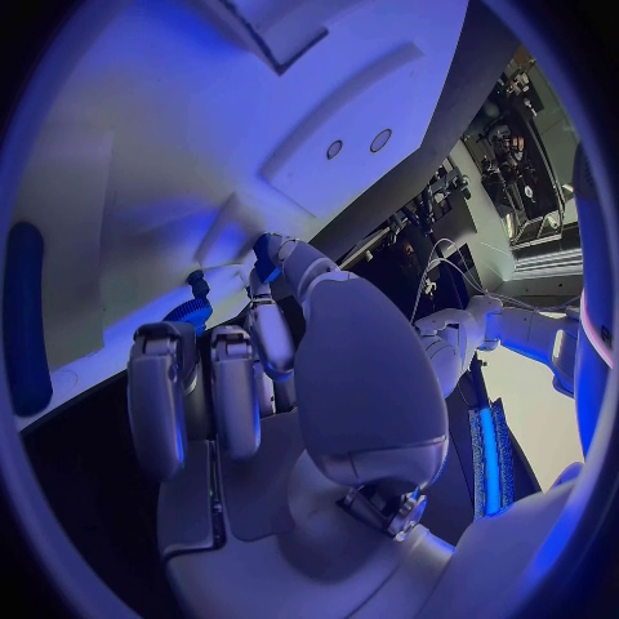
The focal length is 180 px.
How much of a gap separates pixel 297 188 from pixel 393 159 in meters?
0.125

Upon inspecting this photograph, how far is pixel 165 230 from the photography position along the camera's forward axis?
0.072m

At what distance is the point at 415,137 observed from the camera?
0.417ft

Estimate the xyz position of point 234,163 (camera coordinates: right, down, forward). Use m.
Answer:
(-0.034, -0.057, 0.070)

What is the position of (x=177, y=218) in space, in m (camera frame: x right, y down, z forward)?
(-0.066, -0.038, 0.072)

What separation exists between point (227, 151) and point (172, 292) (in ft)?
0.323

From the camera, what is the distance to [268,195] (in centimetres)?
10.6

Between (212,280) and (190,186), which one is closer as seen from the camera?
(190,186)

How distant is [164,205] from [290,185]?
0.073m

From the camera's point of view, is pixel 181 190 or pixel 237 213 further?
pixel 237 213

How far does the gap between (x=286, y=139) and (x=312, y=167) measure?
0.025m

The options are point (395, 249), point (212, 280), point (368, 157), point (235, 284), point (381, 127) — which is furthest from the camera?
point (395, 249)

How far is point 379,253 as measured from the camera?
6.756 feet

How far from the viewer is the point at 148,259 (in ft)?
0.248

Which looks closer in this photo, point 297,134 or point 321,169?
point 297,134

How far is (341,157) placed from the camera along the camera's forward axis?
0.103 m

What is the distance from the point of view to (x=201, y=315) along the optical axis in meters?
0.162

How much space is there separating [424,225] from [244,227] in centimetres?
77.7

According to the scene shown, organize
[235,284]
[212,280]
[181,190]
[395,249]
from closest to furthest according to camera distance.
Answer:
1. [181,190]
2. [212,280]
3. [235,284]
4. [395,249]

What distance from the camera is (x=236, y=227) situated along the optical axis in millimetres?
110

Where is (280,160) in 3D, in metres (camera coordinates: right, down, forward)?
(-0.013, -0.065, 0.082)

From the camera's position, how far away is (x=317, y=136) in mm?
76
